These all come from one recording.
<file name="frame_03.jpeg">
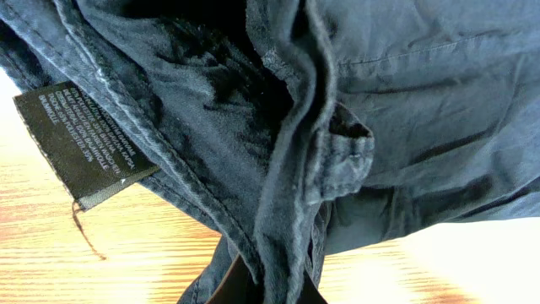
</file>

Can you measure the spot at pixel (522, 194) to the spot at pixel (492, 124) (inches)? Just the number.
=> 3.3
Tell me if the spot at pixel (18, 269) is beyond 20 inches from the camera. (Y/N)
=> N.
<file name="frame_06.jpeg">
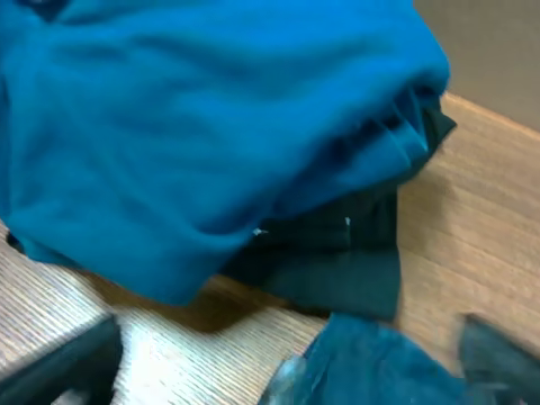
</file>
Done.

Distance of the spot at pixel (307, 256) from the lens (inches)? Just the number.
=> 8.9
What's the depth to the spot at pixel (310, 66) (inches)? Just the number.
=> 6.7
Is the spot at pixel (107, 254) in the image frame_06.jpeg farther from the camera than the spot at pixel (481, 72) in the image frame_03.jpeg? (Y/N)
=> N.
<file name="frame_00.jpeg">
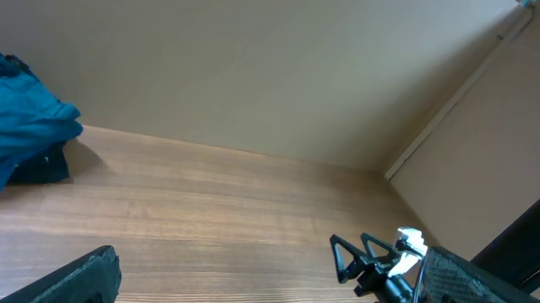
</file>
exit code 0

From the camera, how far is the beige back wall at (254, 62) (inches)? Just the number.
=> 34.2
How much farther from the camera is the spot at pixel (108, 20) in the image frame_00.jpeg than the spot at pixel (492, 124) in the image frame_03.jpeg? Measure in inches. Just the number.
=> 18.6
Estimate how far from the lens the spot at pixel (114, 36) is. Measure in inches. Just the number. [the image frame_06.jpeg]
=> 6.9
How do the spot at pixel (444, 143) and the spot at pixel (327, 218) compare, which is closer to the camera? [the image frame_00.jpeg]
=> spot at pixel (327, 218)
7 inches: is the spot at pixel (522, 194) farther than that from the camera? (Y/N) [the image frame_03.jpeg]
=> Y.
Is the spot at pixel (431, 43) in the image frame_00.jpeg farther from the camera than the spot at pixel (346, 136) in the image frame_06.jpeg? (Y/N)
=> Y.
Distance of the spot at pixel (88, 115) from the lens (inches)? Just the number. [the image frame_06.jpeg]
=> 6.9
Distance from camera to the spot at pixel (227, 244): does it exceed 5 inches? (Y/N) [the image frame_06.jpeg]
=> Y.
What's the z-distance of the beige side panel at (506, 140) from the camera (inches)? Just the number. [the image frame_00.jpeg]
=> 35.8
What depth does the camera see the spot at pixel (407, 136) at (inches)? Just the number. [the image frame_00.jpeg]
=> 46.8
